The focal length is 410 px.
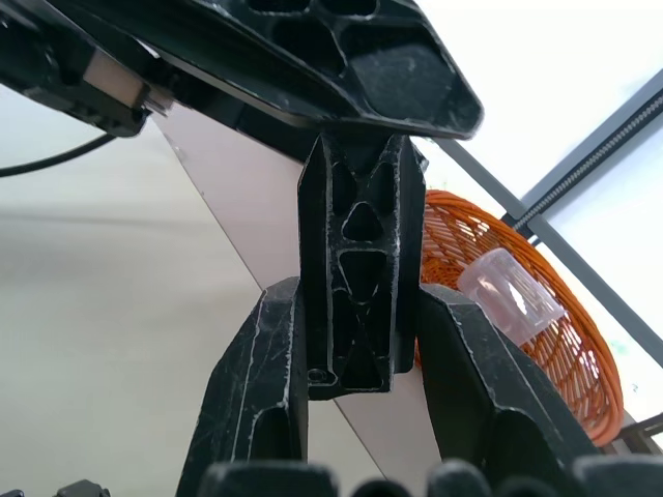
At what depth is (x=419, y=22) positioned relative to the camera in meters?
0.066

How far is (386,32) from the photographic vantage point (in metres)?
0.066

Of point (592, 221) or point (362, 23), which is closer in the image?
point (362, 23)

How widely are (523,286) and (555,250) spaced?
37.7 centimetres

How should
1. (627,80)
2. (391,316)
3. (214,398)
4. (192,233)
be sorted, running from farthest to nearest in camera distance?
(627,80) → (192,233) → (391,316) → (214,398)

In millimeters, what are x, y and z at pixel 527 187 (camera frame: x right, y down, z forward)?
(361, -105, 751)

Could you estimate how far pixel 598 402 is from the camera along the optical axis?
0.355 meters

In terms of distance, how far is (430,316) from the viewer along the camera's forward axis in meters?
0.082

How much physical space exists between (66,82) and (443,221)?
439 millimetres

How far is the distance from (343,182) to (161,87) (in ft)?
0.219

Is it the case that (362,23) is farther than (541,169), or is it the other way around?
(541,169)

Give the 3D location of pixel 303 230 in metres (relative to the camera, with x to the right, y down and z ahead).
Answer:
(-0.006, -0.003, 0.084)

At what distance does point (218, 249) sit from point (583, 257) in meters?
0.643

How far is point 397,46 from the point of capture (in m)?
0.067

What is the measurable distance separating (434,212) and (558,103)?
41.1 centimetres

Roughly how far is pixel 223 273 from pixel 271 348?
26.9cm

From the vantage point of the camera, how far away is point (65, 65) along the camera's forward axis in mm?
95

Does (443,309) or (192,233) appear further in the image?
(192,233)

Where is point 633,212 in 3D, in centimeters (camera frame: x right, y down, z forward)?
(48.9, -5.2, 65.6)

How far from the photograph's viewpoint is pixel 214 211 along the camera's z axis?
36.6cm

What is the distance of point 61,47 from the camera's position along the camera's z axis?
9.3 centimetres

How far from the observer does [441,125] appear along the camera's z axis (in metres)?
0.072

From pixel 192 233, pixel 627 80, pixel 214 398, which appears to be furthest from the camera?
pixel 627 80
